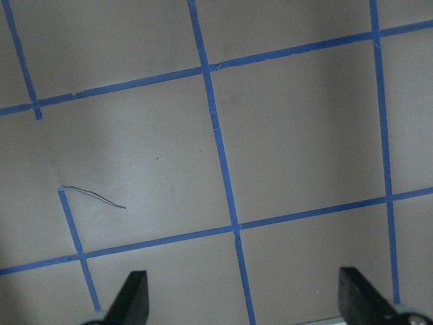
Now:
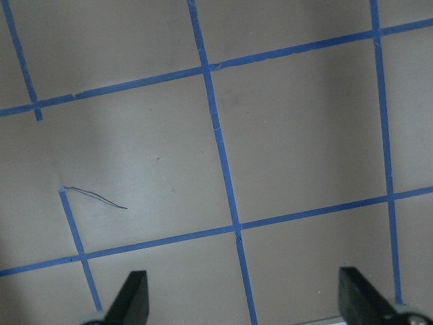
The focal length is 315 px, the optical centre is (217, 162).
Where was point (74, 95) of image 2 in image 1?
[73, 94]
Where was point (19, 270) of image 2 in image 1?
[18, 269]
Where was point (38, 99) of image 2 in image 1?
[37, 98]
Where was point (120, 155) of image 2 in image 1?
[119, 154]
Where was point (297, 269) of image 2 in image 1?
[296, 270]
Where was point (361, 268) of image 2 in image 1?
[361, 268]
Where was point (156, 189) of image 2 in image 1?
[155, 188]
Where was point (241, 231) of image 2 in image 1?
[240, 231]
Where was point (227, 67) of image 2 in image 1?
[227, 67]
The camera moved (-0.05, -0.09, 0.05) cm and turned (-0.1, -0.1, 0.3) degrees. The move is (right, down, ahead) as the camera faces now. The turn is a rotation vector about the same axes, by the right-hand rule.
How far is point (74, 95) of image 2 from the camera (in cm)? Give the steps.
Same point in image 1: (73, 94)
Lens distortion: small
With the camera's turn undone = (73, 94) rotated by (0.1, 0.1, -0.3) degrees = (73, 94)
Disparity in x = 73 - 74 = -1 px, too small to triangulate
Depth ≈ 44.2 cm
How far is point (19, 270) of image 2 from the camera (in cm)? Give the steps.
Same point in image 1: (18, 269)
Lens distortion: small
With the camera's turn undone = (18, 269) rotated by (0.1, 0.1, -0.3) degrees = (19, 269)
Disparity in y = 269 - 270 = -1 px, too small to triangulate
Depth ≈ 50.0 cm
